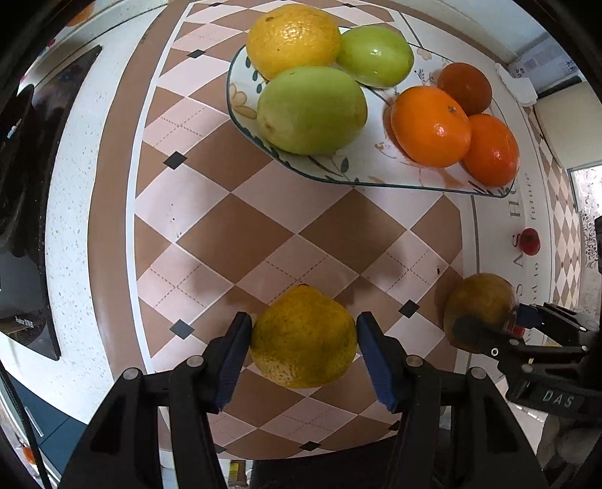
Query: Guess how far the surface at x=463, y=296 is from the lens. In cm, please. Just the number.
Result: 14
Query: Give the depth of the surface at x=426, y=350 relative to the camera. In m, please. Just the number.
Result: 0.16
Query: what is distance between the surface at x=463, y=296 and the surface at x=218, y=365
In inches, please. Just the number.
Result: 6
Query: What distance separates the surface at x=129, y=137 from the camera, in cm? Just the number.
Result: 13
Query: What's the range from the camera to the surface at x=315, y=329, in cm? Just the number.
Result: 10
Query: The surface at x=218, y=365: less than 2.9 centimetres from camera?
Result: No
